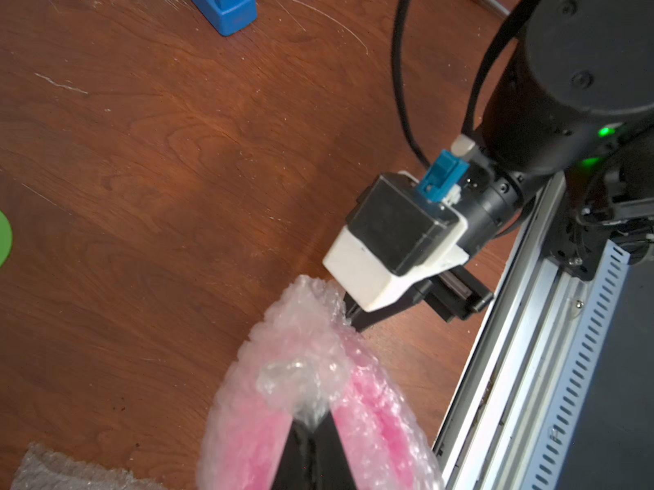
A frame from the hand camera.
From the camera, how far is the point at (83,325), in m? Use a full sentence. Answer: In this image, the depth of the point at (83,325) is roughly 0.245 metres.
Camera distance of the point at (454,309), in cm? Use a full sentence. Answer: Measured from the camera, the point at (454,309) is 18.3 centimetres away.
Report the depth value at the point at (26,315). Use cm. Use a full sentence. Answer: The point at (26,315) appears at a camera distance of 23.8 centimetres.
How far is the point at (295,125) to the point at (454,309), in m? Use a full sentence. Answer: The point at (454,309) lies at a distance from the point at (295,125) of about 0.241 metres.
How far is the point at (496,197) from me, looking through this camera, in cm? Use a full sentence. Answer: Along the camera's viewing axis, the point at (496,197) is 16.8 centimetres out.
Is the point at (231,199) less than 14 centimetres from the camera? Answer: No.
